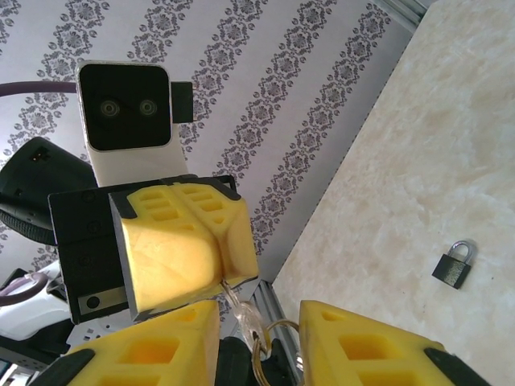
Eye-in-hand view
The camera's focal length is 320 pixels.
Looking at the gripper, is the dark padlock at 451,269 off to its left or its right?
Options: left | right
right
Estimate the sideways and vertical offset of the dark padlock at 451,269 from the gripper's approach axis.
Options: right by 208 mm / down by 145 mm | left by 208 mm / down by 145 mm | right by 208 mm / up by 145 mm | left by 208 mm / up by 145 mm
right by 208 mm / down by 145 mm
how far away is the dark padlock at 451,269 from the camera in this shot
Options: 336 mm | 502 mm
336 mm
